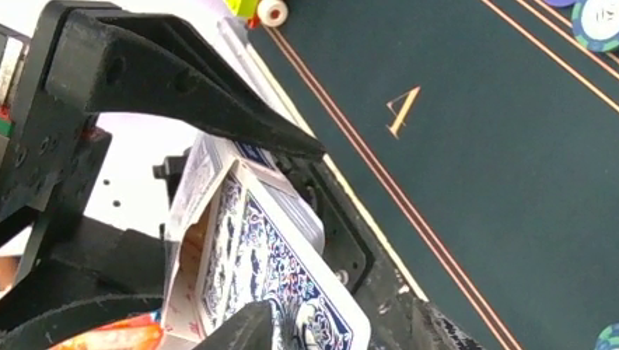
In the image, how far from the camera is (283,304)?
0.502 ft

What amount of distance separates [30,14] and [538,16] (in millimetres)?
522

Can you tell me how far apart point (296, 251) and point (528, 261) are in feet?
0.862

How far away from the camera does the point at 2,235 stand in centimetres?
18.4

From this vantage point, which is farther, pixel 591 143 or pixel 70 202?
pixel 591 143

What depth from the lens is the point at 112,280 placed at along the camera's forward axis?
0.219m

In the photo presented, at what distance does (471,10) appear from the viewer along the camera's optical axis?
16.54 inches

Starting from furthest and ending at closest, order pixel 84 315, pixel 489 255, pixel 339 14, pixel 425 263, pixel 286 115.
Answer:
1. pixel 286 115
2. pixel 339 14
3. pixel 425 263
4. pixel 489 255
5. pixel 84 315

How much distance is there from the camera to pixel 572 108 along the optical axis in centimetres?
34.9

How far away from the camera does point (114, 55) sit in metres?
0.159

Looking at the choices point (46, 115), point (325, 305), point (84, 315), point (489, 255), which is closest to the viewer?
point (325, 305)

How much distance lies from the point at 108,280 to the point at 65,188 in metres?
0.036

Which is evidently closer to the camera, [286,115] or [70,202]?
[70,202]

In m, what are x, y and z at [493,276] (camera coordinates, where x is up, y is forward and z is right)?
(-0.067, 0.393, 0.122)

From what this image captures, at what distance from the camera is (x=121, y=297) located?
21.8cm

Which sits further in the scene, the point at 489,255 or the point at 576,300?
the point at 489,255

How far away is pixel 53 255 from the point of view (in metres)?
0.215

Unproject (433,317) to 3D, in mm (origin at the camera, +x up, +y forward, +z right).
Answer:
(-30, 124, 26)

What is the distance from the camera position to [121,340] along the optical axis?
0.879 meters

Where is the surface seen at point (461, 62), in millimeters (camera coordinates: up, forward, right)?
(77, 425, 105)

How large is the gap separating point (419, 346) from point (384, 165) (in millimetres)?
376

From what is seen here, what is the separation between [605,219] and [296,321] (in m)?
0.248

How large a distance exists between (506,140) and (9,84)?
305 mm
